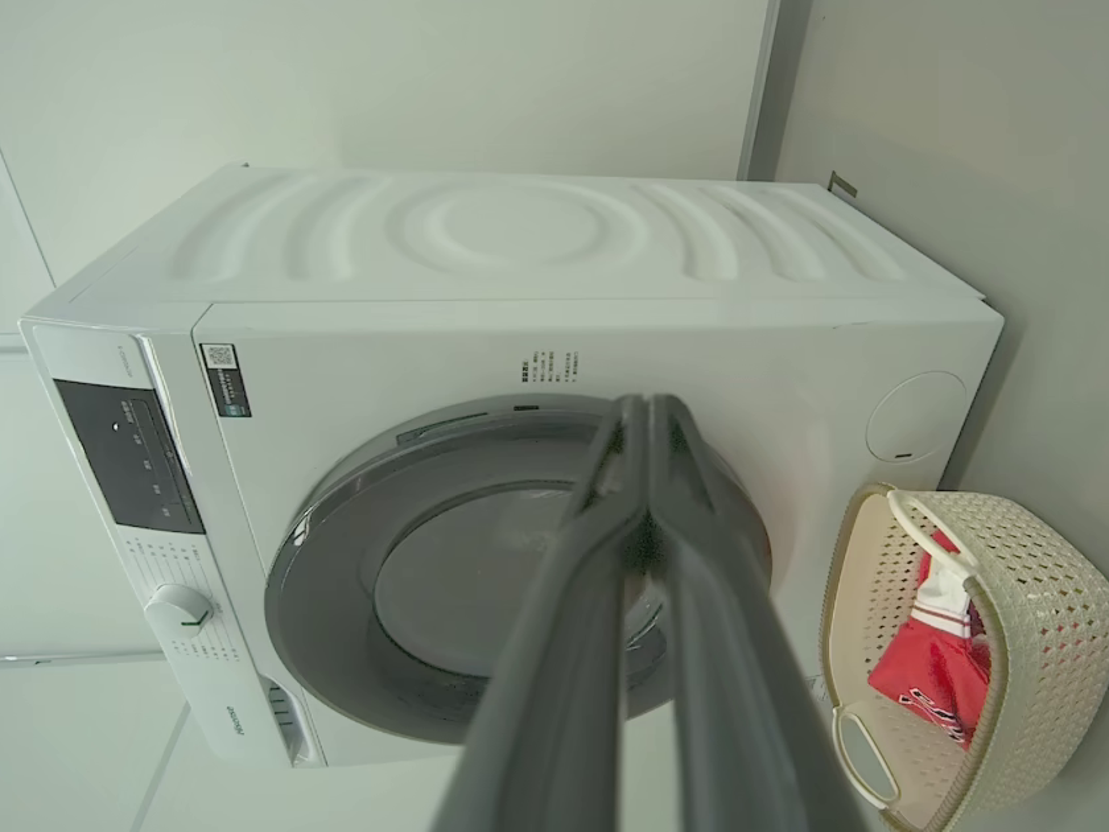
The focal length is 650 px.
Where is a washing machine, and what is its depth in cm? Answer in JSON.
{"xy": [339, 354], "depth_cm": 50.0}
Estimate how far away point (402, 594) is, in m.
0.638
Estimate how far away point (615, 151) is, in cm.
101.4
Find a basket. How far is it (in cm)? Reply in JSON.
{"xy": [1043, 596], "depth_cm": 44.5}
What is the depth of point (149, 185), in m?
0.969
